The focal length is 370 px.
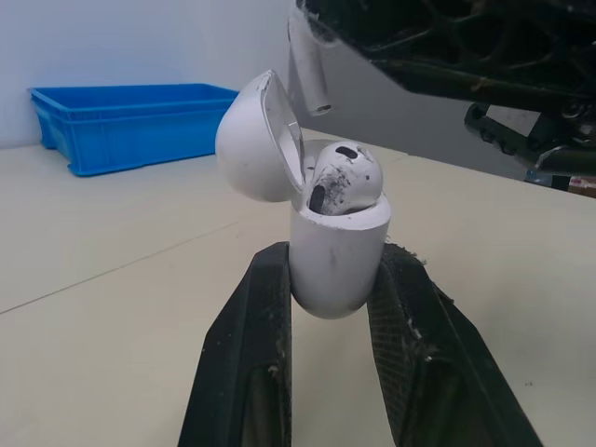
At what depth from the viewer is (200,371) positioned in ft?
0.195

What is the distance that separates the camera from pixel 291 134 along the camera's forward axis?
0.247 feet

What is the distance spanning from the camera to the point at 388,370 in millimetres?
70

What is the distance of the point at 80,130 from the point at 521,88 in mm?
457

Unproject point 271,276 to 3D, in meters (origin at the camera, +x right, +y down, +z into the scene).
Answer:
(-0.005, 0.011, 0.073)

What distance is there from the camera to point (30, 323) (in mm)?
222

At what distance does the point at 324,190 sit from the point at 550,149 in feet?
0.202

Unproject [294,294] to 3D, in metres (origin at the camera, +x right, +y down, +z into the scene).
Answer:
(-0.001, 0.016, 0.082)

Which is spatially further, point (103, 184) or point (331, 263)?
point (103, 184)

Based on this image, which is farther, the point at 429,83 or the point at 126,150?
the point at 126,150

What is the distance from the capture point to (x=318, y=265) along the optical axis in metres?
0.073

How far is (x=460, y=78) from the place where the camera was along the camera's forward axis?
69 millimetres

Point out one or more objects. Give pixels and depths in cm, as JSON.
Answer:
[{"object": "lid", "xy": [261, 140], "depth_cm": 6.4}, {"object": "earbud case", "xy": [336, 253], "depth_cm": 7.1}]

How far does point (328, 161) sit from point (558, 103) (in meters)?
0.049

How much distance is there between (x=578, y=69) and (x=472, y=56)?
0.022m

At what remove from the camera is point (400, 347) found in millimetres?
64

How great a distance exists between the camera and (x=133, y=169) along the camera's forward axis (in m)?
0.473
